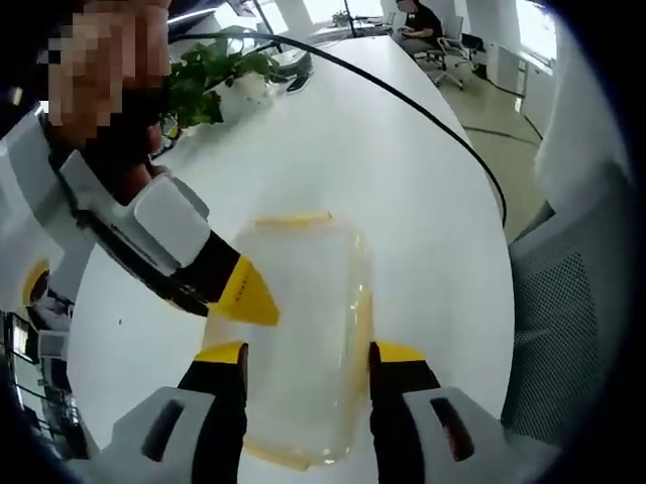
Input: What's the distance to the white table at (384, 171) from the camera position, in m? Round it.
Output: 0.26 metres
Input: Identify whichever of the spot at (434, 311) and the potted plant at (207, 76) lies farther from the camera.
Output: The potted plant at (207, 76)
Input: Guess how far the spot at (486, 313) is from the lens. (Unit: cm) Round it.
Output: 15 centimetres
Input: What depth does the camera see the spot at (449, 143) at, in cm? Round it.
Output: 26 centimetres
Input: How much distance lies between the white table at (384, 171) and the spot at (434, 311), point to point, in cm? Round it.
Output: 18 centimetres
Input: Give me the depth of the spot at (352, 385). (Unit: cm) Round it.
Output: 16 centimetres
